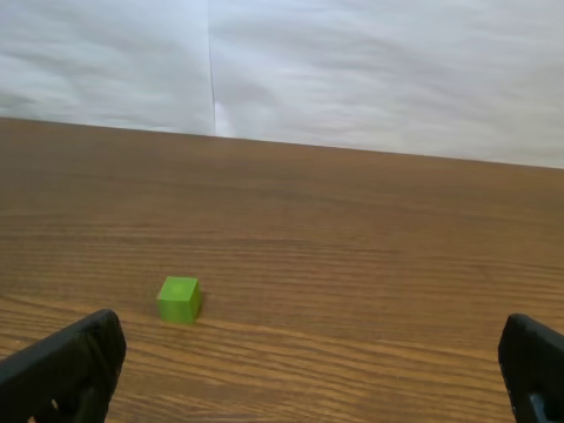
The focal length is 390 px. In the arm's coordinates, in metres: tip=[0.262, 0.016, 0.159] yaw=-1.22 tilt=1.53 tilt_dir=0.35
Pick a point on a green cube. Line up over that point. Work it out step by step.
Green cube: pixel (179, 299)
Spot straight below the gripper: below the image
Gap right in the image ~ -0.101 m
Gap up in the image ~ 0.158 m
Image right, in the arm's axes = (cos(yaw), sin(yaw)) = (cos(-1.22), sin(-1.22)) = (0.344, -0.939)
Image up, in the arm's axes = (-sin(yaw), cos(yaw)) = (0.939, 0.344)
Move = gap right * image right + gap up * image up = -0.101 * (0.344, -0.939) + 0.158 * (0.939, 0.344) = (0.114, 0.149) m
New position = tip + move = (0.262, 0.016) + (0.114, 0.149) = (0.376, 0.165) m
Length of the move = sqrt(0.114**2 + 0.149**2) = 0.188 m
Lined up before moving (within 0.02 m)? 0.188 >= 0.02, so no
